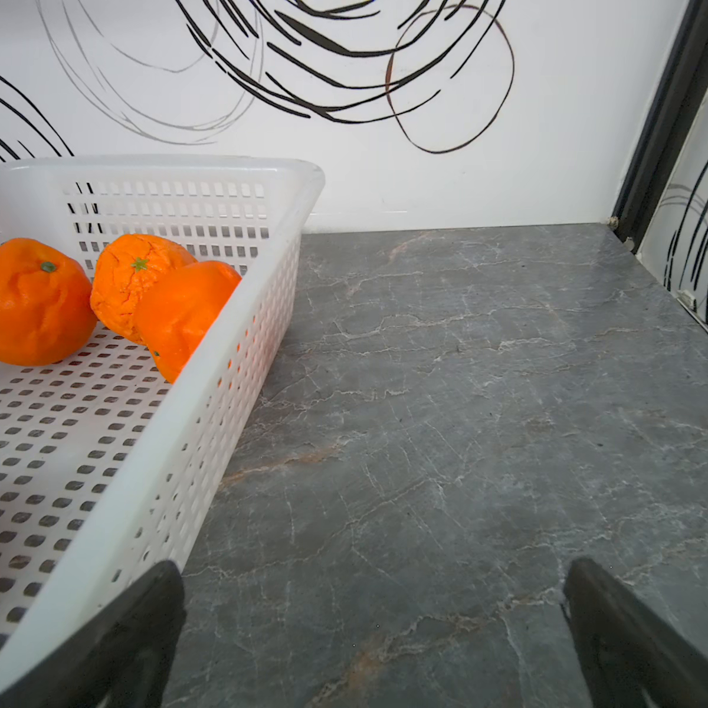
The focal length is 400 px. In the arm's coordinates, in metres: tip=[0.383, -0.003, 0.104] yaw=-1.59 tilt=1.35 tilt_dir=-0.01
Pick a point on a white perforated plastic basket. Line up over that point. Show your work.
White perforated plastic basket: pixel (64, 465)
Going straight down, the gripper lands at: (390, 690)
Offset right in the image ≈ -0.190 m
Offset up in the image ≈ 0.098 m
Image right, in the arm's axes = (cos(yaw), sin(yaw)) = (cos(-1.59), sin(-1.59)) = (-0.019, -1.000)
Image up, in the arm's axes = (-sin(yaw), cos(yaw)) = (1.000, -0.019)
Move = offset right * image right + offset up * image up = -0.190 * (-0.019, -1.000) + 0.098 * (1.000, -0.019) = (0.102, 0.188) m
New position = tip + move = (0.383, -0.003) + (0.102, 0.188) = (0.485, 0.185) m
Length of the move = sqrt(0.102^2 + 0.188^2) = 0.214 m
Lined up before moving (within 0.02 m)? 0.214 >= 0.02, so no
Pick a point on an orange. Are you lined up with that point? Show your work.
Orange: pixel (20, 301)
Going straight down, the gripper lands at: (390, 690)
Offset right in the image ≈ -0.220 m
Offset up in the image ≈ 0.163 m
Image right, in the arm's axes = (cos(yaw), sin(yaw)) = (cos(-1.59), sin(-1.59)) = (-0.019, -1.000)
Image up, in the arm's axes = (-sin(yaw), cos(yaw)) = (1.000, -0.019)
Move = offset right * image right + offset up * image up = -0.220 * (-0.019, -1.000) + 0.163 * (1.000, -0.019) = (0.167, 0.217) m
New position = tip + move = (0.383, -0.003) + (0.167, 0.217) = (0.550, 0.214) m
Length of the move = sqrt(0.167^2 + 0.217^2) = 0.274 m
Lined up (within 0.02 m)? 0.274 >= 0.02, so no
